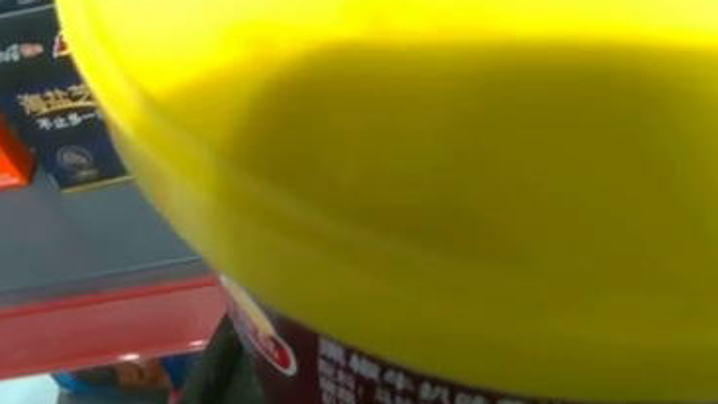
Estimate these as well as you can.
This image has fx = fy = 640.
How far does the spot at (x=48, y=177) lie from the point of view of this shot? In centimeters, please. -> It's 37.2 cm away.
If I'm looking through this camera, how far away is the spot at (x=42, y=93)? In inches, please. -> Roughly 12.4 in.
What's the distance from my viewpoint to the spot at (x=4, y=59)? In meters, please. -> It's roughly 0.300 m from the lens.
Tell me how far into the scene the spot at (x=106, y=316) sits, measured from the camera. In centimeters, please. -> Approximately 33.0 cm.
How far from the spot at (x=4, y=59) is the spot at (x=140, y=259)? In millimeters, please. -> Approximately 109 mm.
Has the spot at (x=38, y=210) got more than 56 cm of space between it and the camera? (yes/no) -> no
